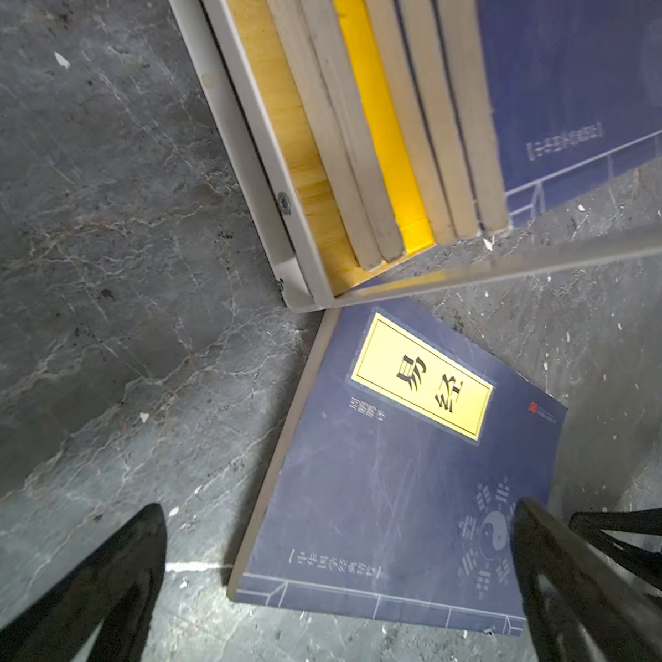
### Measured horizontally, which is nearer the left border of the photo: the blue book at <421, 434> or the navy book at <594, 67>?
the blue book

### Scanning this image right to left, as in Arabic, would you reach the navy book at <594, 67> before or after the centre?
before

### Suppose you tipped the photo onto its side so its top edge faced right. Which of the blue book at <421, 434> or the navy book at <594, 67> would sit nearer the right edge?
the navy book

